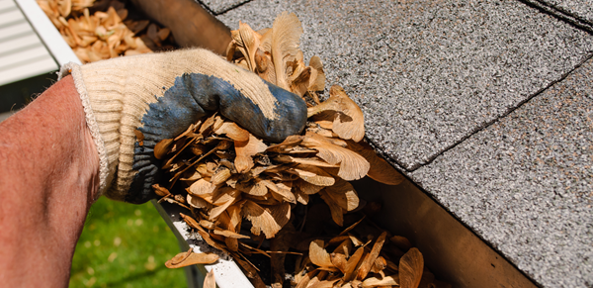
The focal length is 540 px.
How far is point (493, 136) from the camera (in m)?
0.353
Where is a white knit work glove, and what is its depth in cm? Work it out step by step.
Position in the image: (170, 109)
Edges: (87, 123), (296, 95)
Size in pixels = √((296 − 87)² + (123 − 95)²) = 211 px
True size ≈ 14.9 cm
Distance from the camera = focal length × true size ÷ size in pixels = 540 × 14.9 ÷ 211 = 38.1 cm
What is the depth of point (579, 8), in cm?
39.1
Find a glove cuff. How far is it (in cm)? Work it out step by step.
Position in the image: (90, 124)
Edges: (71, 62), (105, 192)
Size in pixels = √((105 − 71)² + (192 − 62)²) = 134 px
True size ≈ 9.4 cm
Distance from the camera = focal length × true size ÷ size in pixels = 540 × 9.4 ÷ 134 = 37.9 cm
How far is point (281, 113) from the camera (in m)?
0.363
